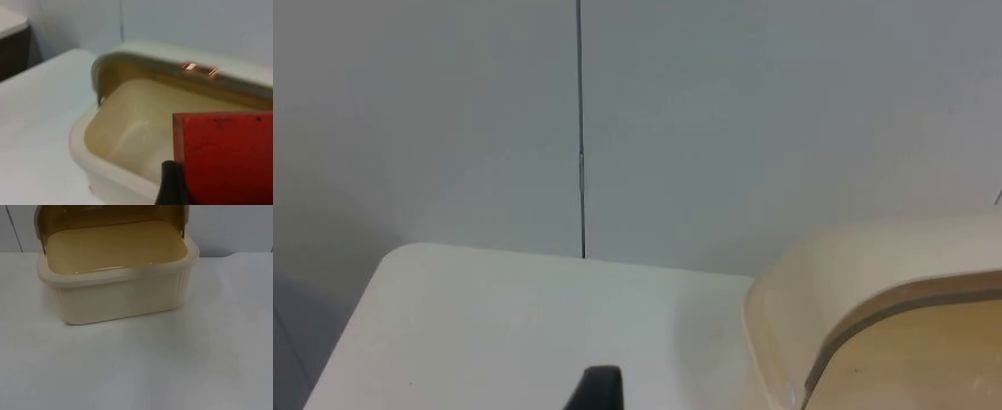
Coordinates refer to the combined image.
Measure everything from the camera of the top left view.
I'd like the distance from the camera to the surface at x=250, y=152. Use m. 0.096m
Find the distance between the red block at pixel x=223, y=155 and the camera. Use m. 0.097m
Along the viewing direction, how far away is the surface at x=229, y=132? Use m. 0.097m
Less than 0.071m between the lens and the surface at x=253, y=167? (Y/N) N
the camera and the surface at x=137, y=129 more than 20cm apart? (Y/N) Y
